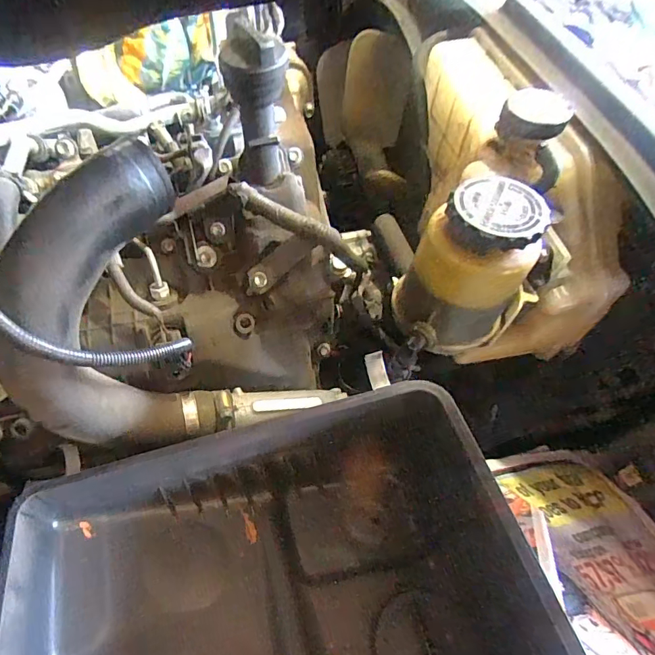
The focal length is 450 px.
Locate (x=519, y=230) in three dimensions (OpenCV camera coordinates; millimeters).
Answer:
(122, -60, 326)

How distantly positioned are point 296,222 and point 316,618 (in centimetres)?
32.1

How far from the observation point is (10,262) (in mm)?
239

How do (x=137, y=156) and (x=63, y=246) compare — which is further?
(x=137, y=156)

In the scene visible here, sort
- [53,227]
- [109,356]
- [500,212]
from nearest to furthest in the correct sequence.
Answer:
1. [53,227]
2. [109,356]
3. [500,212]

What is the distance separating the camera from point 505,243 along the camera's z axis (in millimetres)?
324

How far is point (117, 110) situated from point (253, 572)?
536 millimetres

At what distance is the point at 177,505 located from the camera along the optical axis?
323mm

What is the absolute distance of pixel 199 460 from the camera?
302mm

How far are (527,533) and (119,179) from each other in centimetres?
35.2

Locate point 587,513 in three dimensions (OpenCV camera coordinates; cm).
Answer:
(22.9, 17.0, 41.6)

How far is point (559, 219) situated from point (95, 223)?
0.356 meters

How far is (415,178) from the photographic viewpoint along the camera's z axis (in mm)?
690

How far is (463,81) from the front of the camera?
19.01 inches

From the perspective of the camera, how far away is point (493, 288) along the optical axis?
347 mm

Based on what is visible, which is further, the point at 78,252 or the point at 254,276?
the point at 254,276

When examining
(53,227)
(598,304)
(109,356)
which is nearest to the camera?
(53,227)

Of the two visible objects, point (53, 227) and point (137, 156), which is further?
point (137, 156)

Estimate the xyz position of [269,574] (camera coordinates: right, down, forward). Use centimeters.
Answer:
(-4.7, 19.7, 32.7)

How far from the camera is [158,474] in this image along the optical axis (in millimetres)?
300

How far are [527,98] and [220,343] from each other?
0.317 metres

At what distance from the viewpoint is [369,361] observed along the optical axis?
35.9cm

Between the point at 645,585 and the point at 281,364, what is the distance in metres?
0.348
